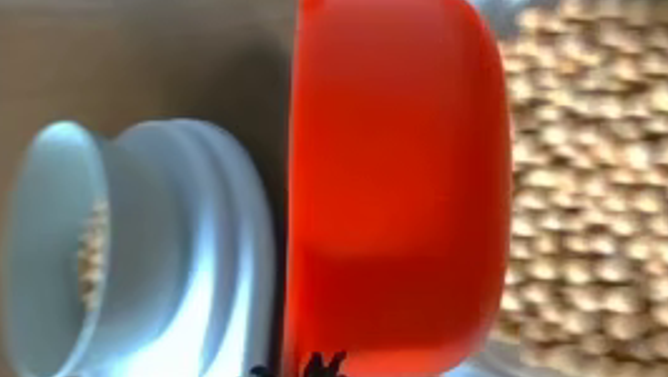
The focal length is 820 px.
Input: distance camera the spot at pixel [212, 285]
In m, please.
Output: Its depth is about 0.350 m.
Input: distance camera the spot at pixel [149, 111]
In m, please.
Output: Its depth is about 0.484 m.
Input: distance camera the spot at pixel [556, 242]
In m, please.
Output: Its depth is about 0.207 m.
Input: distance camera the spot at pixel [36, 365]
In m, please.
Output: Its depth is about 0.377 m.
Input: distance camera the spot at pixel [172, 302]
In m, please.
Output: Its depth is about 0.358 m.
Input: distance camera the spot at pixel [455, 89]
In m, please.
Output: Its depth is about 0.106 m.
